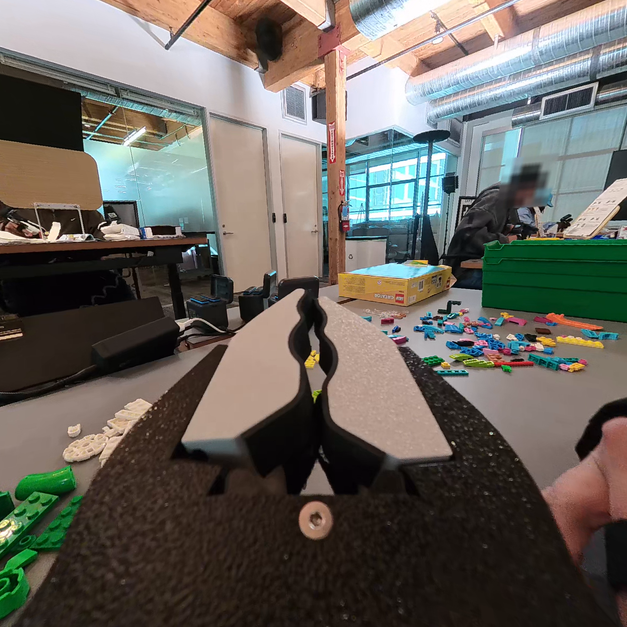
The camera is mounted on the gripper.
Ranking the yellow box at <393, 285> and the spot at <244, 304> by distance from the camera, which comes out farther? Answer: the yellow box at <393, 285>
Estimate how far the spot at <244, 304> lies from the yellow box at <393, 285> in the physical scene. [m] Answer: 0.3 m
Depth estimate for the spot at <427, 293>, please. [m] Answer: 0.7 m
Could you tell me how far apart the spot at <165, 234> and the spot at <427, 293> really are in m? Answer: 1.7 m
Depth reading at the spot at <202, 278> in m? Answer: 4.5 m
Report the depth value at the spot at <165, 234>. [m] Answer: 1.8 m
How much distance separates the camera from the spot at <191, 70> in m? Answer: 3.5 m
